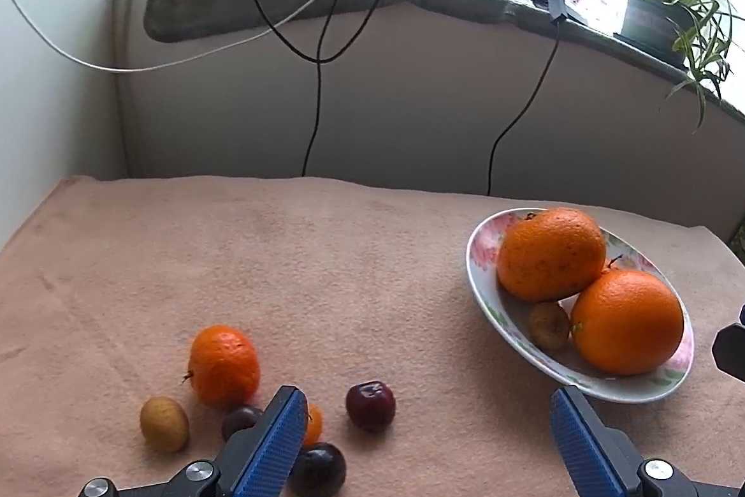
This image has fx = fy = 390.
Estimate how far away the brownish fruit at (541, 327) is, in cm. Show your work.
Actual size ~ 2.7 cm
Endpoints: (526, 327), (570, 327)
Size in the image = 570 - 526 = 44 px
Depth = focal length * actual size / size in the image = 390 * 2.7 / 44 = 23.9 cm
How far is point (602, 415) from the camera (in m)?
0.209
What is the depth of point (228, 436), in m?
0.147
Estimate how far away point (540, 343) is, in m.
0.226
